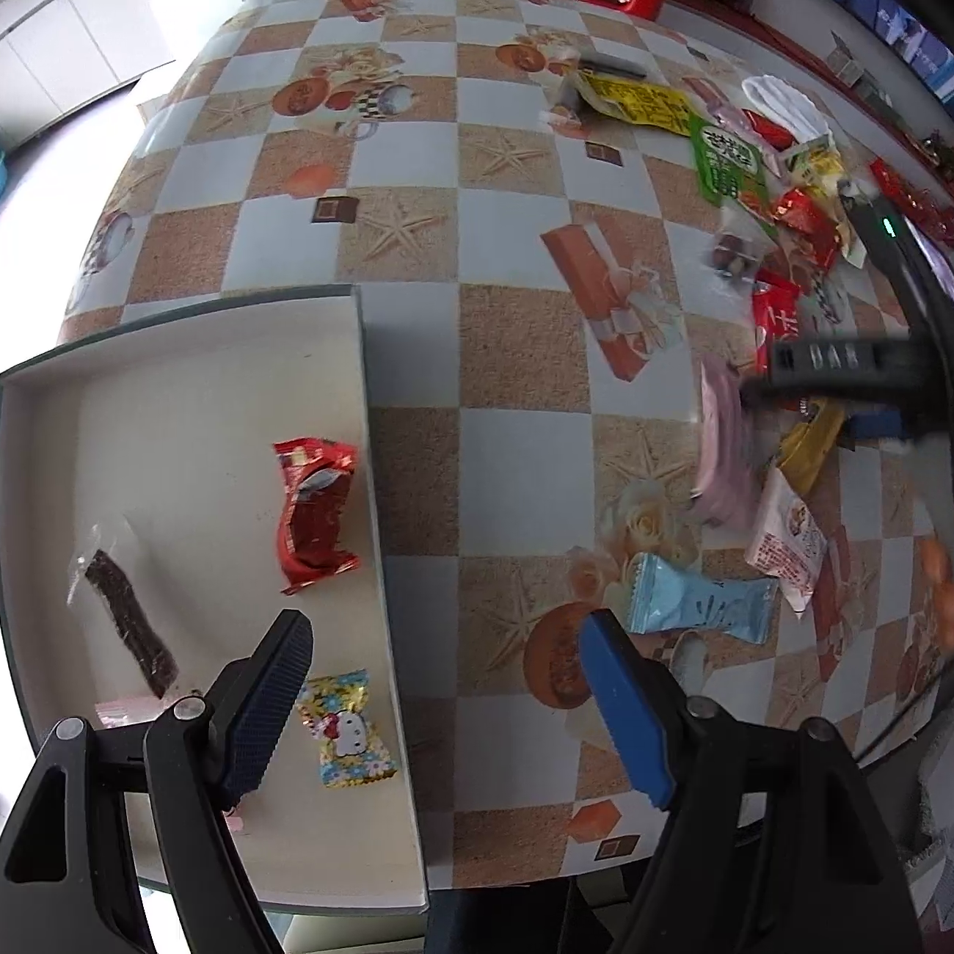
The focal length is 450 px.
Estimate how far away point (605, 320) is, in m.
0.208
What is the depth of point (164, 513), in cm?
18.1
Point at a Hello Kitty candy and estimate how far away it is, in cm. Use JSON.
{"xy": [346, 727], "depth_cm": 17.4}
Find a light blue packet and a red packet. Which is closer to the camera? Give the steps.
Light blue packet: at (698, 602), depth ≈ 18.8 cm
Red packet: at (313, 514), depth ≈ 16.5 cm
Depths: 16.5 < 18.8
Closer to the camera: red packet
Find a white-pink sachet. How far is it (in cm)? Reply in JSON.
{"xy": [787, 544], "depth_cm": 18.5}
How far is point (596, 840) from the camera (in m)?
0.189
